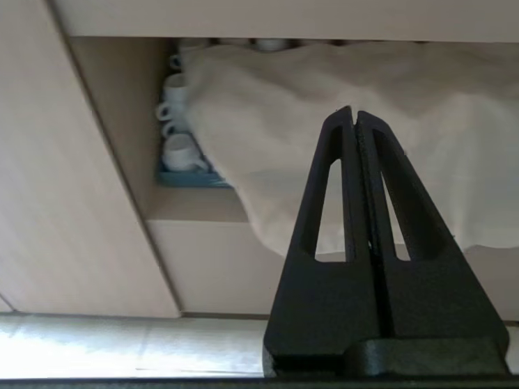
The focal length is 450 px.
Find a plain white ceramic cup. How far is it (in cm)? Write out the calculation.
Position in the image: (183, 160)
Edges: (184, 133), (185, 170)
Span in pixels = √((185 - 184)² + (170 - 133)²) = 37 px
Real span ≈ 7.1 cm
Depth = focal length × real span / span in pixels = 450 × 7.1 / 37 = 86.4 cm
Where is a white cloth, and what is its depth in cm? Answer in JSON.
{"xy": [471, 99], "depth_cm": 76.4}
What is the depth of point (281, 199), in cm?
83.9
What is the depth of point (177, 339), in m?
1.06
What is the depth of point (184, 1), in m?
0.54
